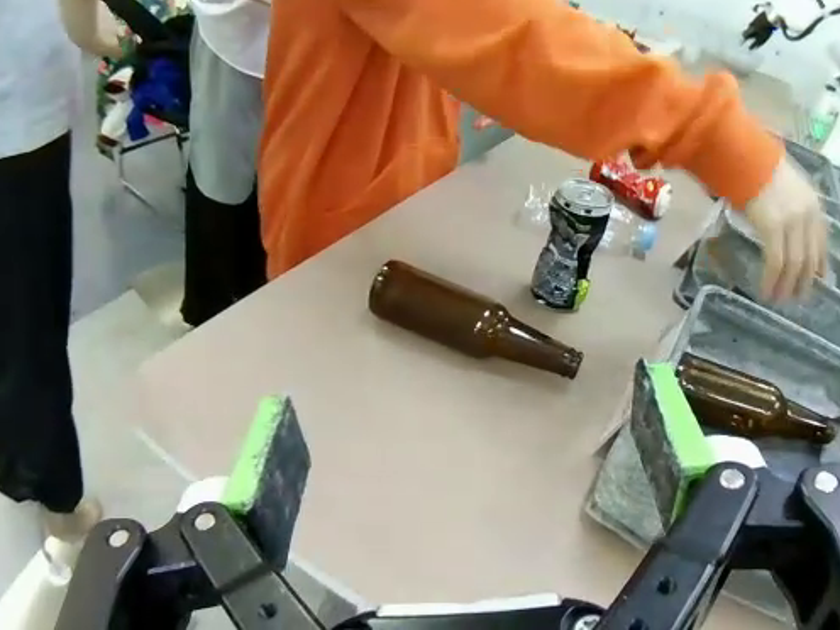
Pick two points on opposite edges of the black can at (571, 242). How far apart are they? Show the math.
True size ~ 13.4 cm
Edges: (555, 309), (587, 181)
Size in the image = sqrt((587 - 555)**2 + (309 - 181)**2) = 132 px
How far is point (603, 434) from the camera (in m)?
0.48
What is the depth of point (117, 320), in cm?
166.1
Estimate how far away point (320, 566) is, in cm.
34.4
